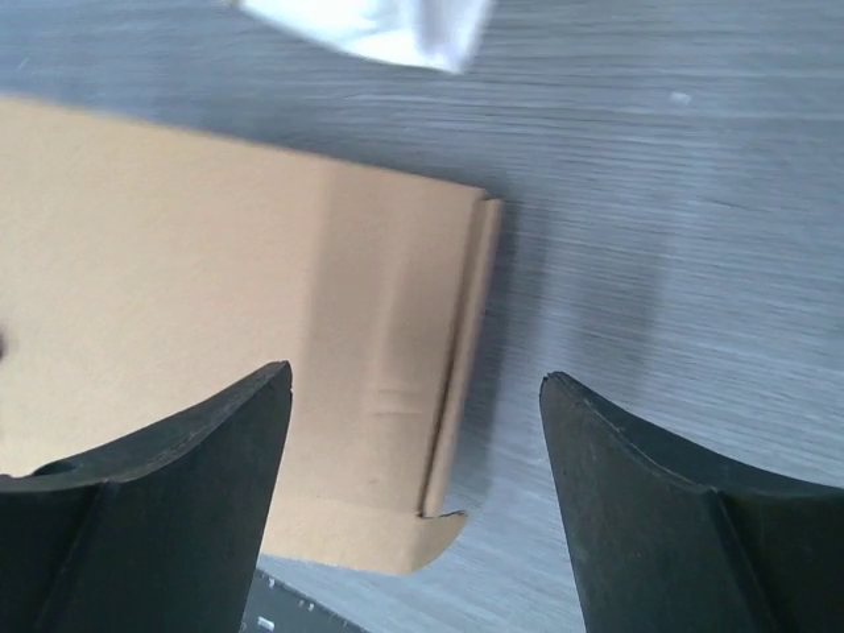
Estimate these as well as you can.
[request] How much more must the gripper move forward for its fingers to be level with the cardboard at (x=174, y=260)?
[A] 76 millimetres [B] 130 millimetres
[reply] A
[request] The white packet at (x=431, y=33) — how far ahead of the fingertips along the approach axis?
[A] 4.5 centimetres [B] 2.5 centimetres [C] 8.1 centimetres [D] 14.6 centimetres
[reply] D
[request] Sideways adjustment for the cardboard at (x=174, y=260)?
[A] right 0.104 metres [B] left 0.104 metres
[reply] B
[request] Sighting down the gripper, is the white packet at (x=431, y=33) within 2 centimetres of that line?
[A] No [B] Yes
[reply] A
